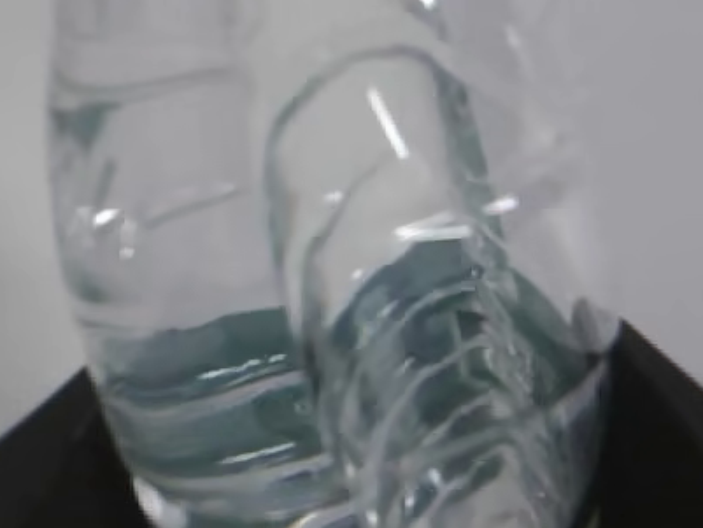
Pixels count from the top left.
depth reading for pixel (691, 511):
8.1 cm
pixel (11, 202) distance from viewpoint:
26.6 cm
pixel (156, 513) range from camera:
10.0 cm
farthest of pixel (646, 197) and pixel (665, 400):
pixel (646, 197)
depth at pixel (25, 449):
8.8 cm
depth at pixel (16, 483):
8.2 cm
